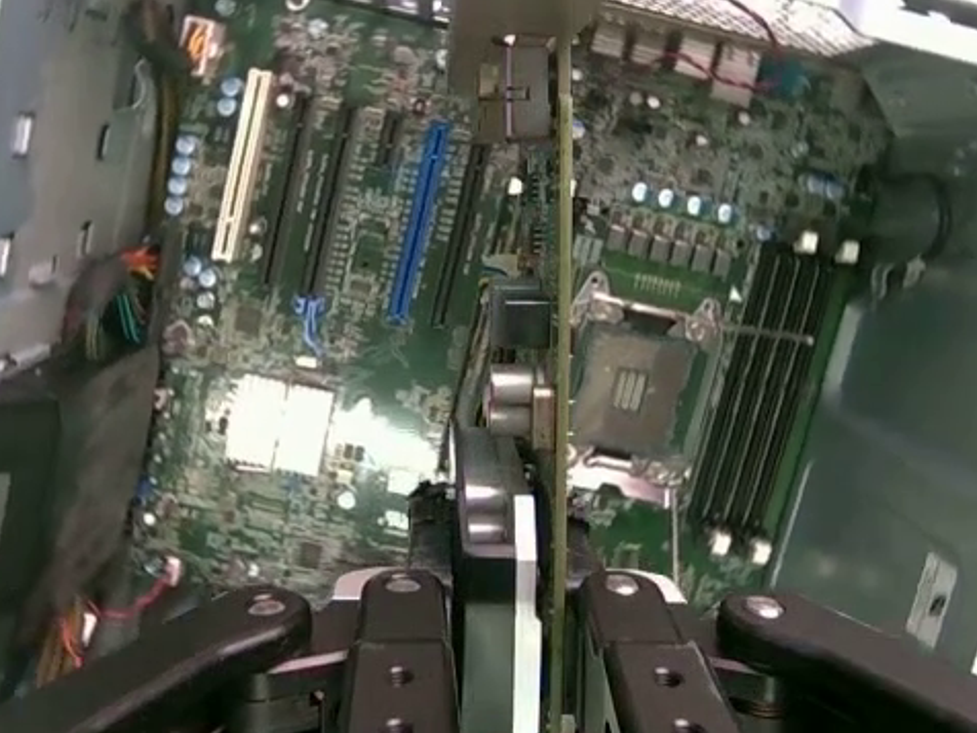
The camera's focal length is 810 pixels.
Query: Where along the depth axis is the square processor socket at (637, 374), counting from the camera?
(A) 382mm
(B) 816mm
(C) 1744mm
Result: (A) 382mm
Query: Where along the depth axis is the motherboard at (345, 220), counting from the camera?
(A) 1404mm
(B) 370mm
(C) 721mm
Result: (B) 370mm
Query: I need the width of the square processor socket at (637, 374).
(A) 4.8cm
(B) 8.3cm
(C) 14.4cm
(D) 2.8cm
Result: (A) 4.8cm
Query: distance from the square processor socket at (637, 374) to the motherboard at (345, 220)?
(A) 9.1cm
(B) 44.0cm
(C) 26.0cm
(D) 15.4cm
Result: (D) 15.4cm
